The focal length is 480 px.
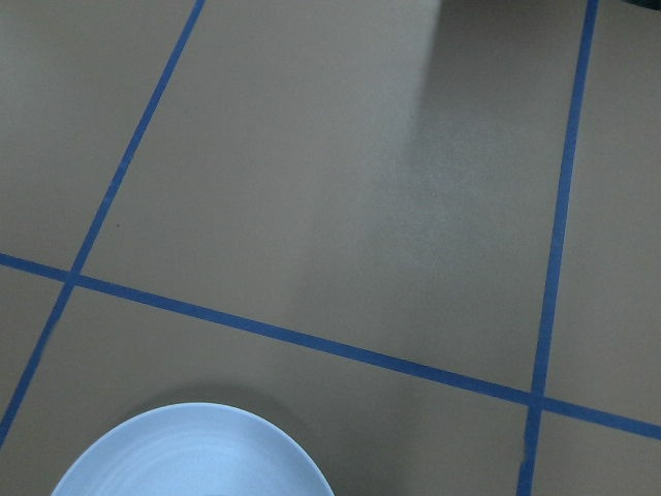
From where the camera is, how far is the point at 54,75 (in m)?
0.497

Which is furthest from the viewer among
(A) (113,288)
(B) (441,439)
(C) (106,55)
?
(C) (106,55)

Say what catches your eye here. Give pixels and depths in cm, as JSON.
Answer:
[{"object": "blue plate", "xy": [196, 455], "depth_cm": 36.1}]

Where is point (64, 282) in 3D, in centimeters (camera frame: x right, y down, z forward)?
(-23.6, 3.2, 42.1)

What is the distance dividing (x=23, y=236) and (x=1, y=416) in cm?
15.8

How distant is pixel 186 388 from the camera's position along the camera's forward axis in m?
0.384

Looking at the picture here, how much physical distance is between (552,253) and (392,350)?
15.6 cm

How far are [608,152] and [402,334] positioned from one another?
0.247 meters

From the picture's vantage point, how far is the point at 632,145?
42.3 centimetres

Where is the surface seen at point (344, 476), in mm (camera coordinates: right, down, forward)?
(9, 172, 356)

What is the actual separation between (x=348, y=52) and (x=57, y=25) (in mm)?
323

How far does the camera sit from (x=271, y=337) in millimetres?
393

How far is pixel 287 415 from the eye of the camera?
37.3cm

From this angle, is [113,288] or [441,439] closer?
[441,439]

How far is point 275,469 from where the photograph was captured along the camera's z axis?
13.88 inches

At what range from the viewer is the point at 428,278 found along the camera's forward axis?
39.9cm

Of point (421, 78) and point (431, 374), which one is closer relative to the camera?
point (431, 374)

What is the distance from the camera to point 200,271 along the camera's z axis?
1.363 feet
